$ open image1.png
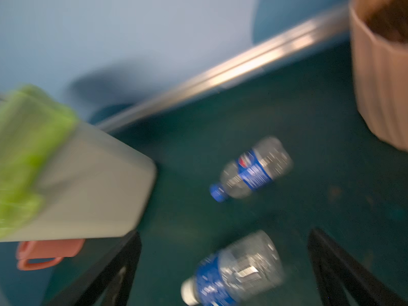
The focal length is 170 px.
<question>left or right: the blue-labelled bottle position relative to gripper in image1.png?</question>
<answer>right</answer>
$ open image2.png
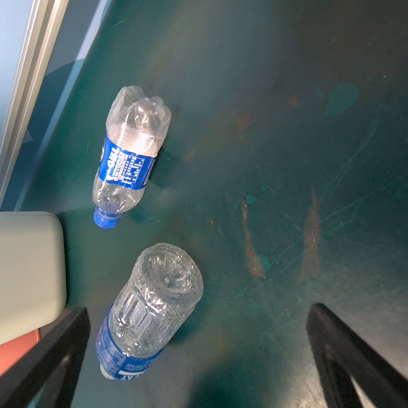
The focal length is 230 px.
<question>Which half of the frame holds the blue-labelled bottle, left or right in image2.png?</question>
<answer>left</answer>
